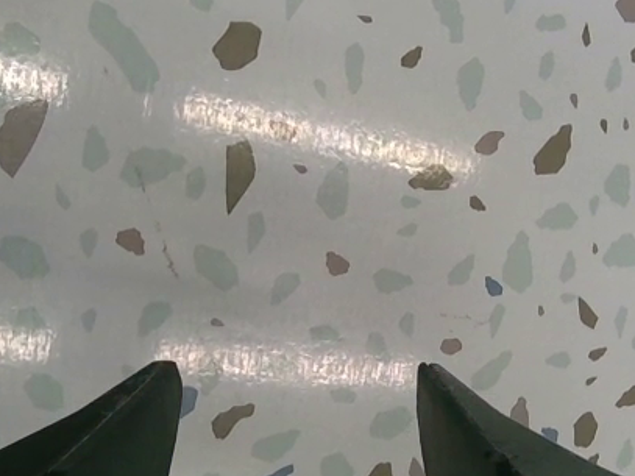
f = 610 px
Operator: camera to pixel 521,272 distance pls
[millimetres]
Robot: Maybe 268 millimetres.
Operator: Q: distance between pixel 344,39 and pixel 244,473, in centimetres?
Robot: Estimated: 17.6 centimetres.
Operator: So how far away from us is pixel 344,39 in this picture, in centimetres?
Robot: I'd estimate 23.0 centimetres.
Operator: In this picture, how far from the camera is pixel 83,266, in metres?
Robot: Approximately 0.217 metres.
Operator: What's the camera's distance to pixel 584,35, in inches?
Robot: About 10.1 inches from the camera.
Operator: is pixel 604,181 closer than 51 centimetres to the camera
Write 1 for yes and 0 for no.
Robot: 1
